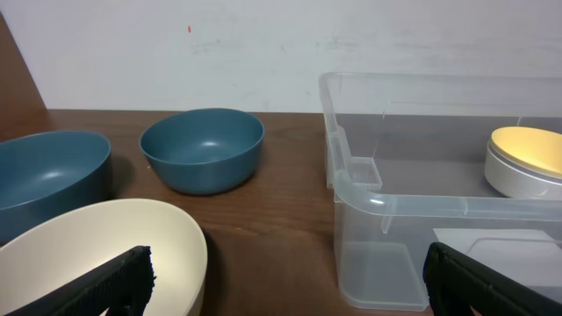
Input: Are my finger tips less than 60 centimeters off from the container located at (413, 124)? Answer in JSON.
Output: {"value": true}
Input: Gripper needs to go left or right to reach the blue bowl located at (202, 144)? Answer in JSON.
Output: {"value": "left"}
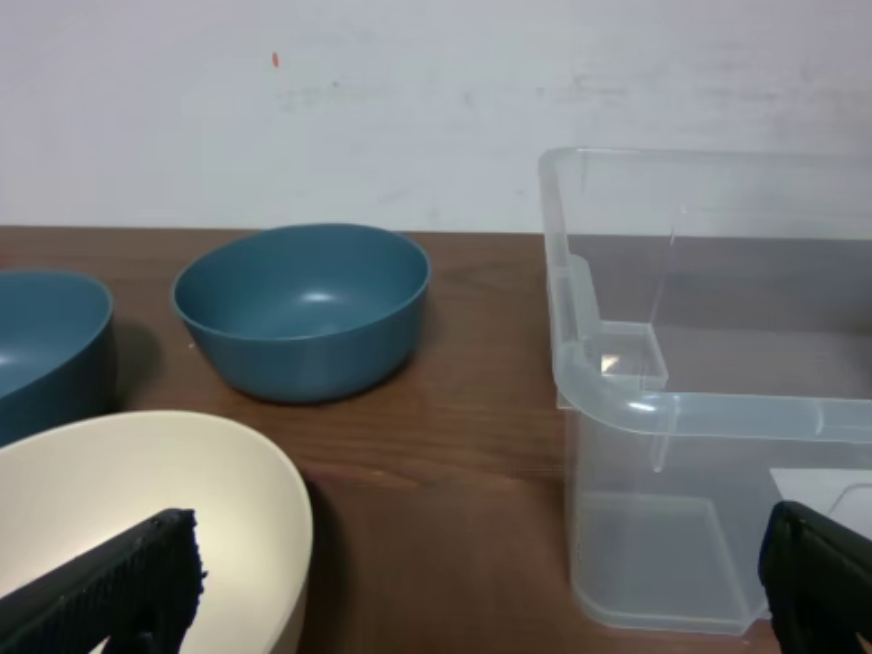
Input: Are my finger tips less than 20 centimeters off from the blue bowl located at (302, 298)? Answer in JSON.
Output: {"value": false}
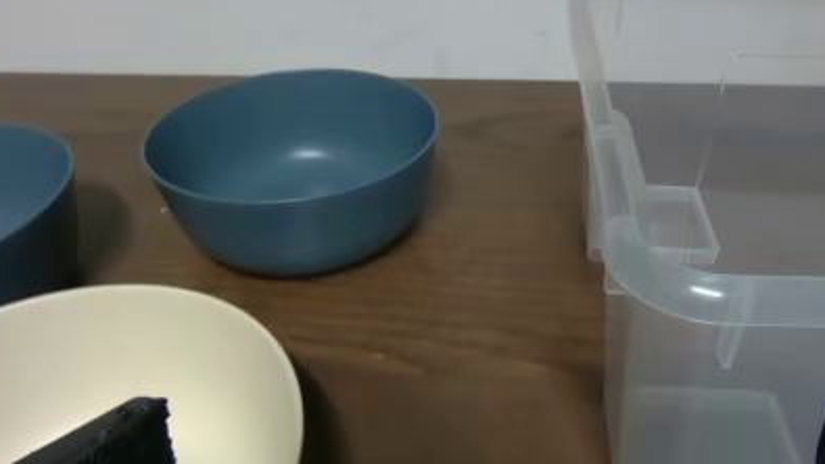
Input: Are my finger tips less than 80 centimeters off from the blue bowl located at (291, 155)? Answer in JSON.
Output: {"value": true}
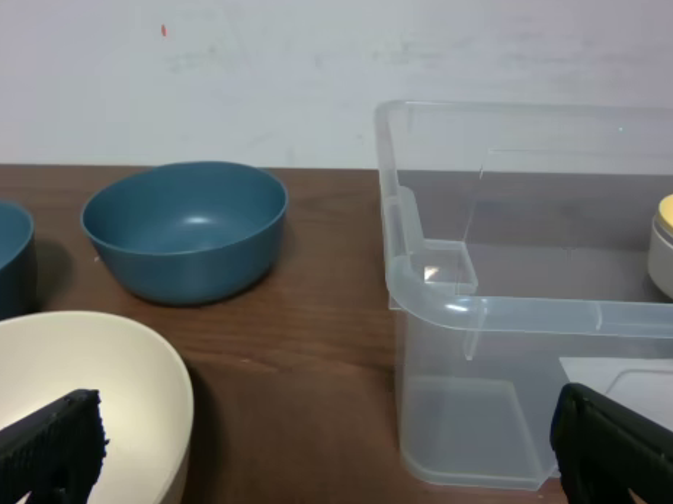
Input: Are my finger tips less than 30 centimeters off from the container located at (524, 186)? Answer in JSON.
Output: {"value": false}
